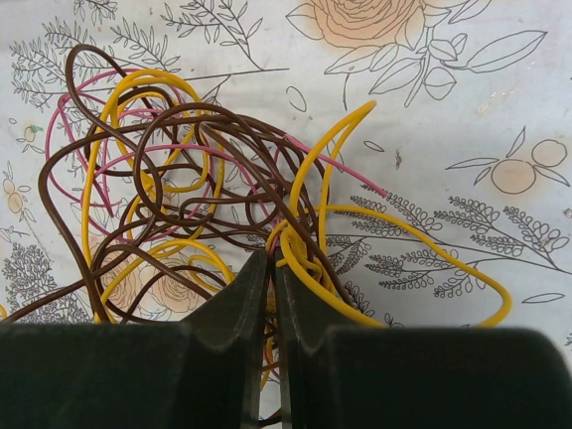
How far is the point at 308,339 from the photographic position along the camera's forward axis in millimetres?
69

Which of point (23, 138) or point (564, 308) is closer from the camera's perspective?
point (564, 308)

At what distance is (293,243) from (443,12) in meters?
0.085

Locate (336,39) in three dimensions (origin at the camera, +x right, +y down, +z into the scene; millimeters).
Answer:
(17, -59, 131)

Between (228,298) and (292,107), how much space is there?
0.251 ft

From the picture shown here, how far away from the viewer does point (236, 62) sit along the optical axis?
0.146 meters

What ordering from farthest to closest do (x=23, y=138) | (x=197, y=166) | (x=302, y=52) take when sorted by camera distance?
1. (x=23, y=138)
2. (x=197, y=166)
3. (x=302, y=52)

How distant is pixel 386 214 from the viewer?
13.4cm

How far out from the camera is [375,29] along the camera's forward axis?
0.126m

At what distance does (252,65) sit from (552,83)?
96 mm

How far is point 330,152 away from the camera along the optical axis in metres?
0.138

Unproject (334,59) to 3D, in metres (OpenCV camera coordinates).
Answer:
(0.016, -0.053, 0.132)

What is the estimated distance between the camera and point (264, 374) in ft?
0.532

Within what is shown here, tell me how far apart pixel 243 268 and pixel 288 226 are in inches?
0.84

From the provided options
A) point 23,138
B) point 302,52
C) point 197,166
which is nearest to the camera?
point 302,52

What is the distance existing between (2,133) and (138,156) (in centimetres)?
14.6

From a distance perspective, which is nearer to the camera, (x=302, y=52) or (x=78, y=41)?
(x=302, y=52)

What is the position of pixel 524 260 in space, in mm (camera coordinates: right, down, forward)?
(73, 14, 121)

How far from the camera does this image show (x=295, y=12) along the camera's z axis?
5.31 inches

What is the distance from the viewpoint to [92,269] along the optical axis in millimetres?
122

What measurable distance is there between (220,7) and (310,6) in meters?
0.036

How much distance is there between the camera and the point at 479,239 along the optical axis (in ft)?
0.409
